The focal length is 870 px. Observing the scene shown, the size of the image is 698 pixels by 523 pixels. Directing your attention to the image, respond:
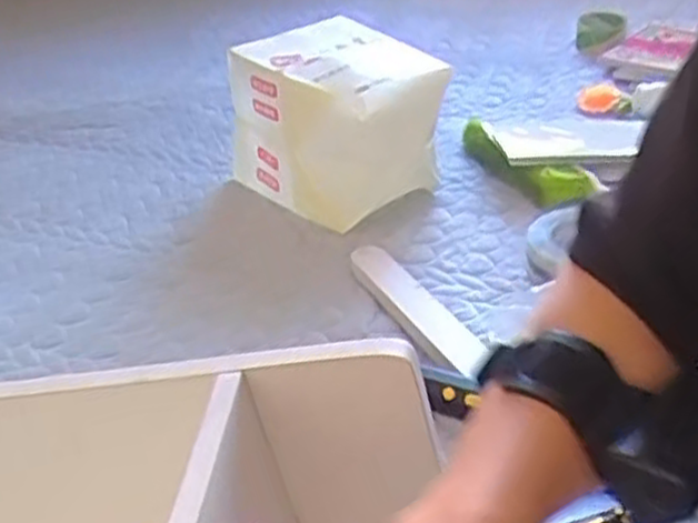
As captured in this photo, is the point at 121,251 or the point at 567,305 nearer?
the point at 567,305

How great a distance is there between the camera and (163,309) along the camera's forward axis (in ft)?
2.989

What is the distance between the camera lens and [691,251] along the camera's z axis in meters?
0.344

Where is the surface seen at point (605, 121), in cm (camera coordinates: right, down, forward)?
(34.9, -19.1, 118.4)

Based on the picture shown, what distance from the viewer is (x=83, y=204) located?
1.110 metres

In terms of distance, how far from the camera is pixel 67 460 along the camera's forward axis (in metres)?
0.450

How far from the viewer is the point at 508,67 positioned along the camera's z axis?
1.414 metres

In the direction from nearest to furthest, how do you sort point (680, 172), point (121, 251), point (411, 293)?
point (680, 172), point (411, 293), point (121, 251)

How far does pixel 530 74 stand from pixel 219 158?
52.8 cm

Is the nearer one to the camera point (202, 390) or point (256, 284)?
point (202, 390)

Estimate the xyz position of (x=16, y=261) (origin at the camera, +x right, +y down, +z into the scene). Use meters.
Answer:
(-0.380, 0.000, 0.998)

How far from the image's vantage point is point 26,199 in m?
1.114

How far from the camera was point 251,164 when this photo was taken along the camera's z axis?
111.6 cm

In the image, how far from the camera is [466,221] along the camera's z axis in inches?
40.25

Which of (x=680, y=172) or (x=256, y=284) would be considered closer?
(x=680, y=172)

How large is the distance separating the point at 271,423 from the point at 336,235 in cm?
60.9

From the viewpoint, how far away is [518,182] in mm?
1101

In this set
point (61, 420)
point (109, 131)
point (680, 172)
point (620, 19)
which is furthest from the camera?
point (620, 19)

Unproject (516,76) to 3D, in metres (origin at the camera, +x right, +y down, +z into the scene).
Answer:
(0.267, -0.296, 1.385)

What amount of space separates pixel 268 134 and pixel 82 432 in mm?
657

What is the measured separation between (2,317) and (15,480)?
502 millimetres

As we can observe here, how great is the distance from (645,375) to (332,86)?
669 mm

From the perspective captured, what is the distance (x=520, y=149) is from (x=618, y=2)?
23.18 inches
